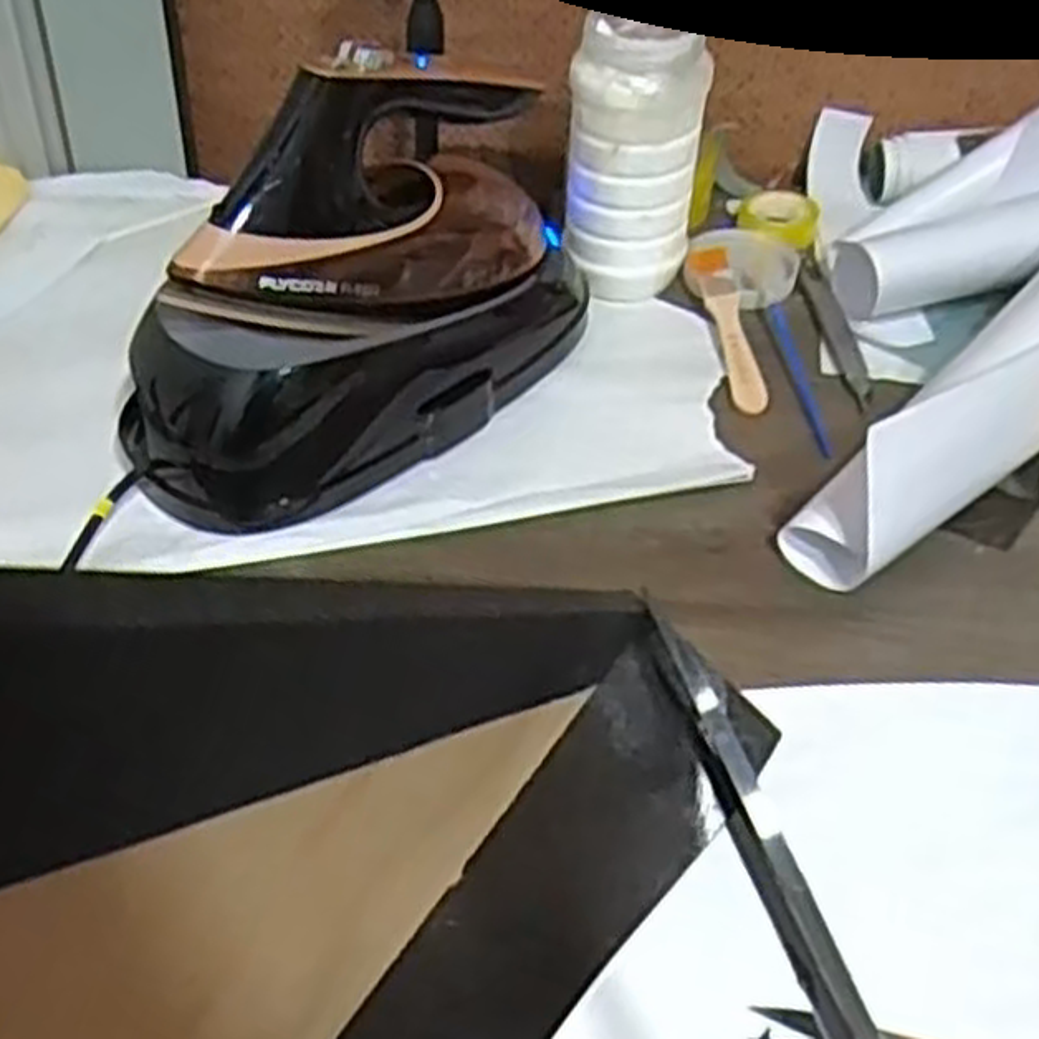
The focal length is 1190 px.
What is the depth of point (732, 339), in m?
0.724
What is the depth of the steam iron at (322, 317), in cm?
65.1
